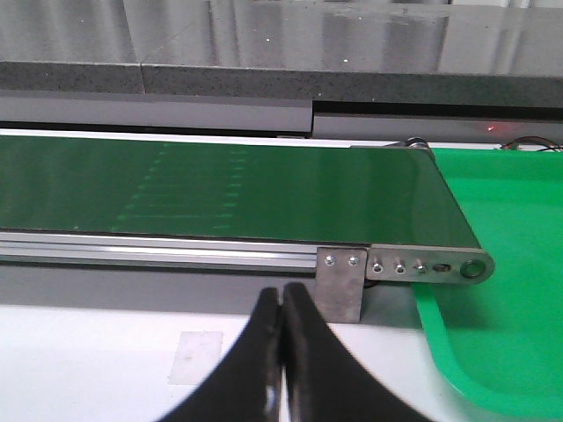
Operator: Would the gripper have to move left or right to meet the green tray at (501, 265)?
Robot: right
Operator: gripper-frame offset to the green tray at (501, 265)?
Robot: 18.8 cm right; 11.3 cm down; 23.7 cm forward
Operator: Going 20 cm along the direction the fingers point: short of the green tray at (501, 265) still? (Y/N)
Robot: Y
